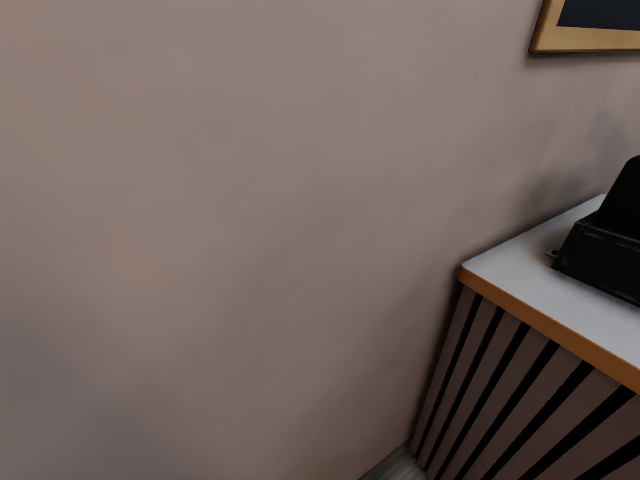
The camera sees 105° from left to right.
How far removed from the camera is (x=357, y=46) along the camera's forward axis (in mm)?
215

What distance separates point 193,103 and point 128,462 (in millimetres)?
422

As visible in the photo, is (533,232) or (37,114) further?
(533,232)

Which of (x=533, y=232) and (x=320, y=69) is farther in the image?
(x=533, y=232)

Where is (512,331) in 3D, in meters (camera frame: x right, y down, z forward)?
(0.344, 0.163, 0.441)

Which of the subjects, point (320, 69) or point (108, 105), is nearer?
point (108, 105)

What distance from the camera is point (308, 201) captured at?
0.859ft

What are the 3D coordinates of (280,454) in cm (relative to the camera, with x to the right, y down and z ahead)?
(-7.9, 42.9, 49.5)

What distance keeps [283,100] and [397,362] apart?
577 millimetres

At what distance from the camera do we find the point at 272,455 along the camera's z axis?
480 millimetres

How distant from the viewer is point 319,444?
0.566 m

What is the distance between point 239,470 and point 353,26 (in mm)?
663

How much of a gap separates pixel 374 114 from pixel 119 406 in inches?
16.08

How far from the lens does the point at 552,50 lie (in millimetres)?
322

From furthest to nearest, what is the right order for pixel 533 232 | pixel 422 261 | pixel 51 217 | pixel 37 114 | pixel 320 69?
pixel 533 232 → pixel 422 261 → pixel 320 69 → pixel 51 217 → pixel 37 114

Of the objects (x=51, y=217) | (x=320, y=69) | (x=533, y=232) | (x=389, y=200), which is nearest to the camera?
(x=51, y=217)

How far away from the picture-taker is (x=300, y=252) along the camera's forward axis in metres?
0.288

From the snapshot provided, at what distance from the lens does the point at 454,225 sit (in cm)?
42.1

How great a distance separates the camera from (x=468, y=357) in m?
0.550

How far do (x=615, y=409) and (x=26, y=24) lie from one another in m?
0.713

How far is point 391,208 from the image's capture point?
12.90 inches

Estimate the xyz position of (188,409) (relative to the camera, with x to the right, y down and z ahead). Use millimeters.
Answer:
(-168, 216, 315)

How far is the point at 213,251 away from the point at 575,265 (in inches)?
22.14
